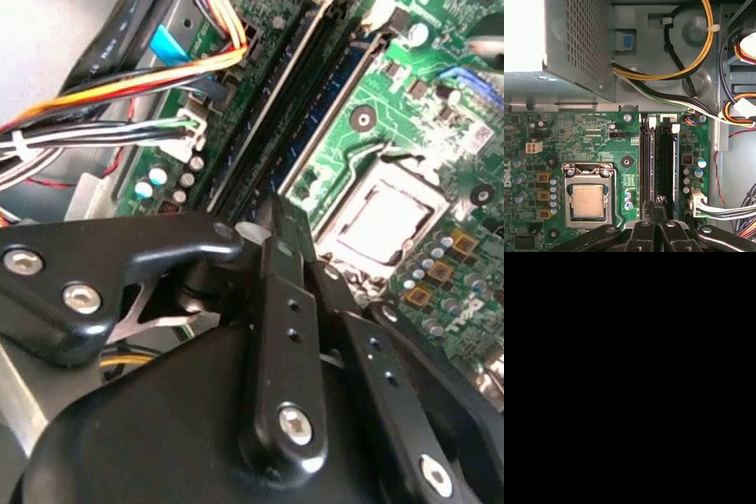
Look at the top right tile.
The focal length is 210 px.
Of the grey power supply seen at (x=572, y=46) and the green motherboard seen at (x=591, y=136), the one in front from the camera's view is the grey power supply.
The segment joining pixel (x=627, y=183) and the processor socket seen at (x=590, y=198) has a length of 3.9cm.
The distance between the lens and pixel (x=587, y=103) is 21.0cm.
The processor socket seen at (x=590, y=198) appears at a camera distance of 20.4cm.
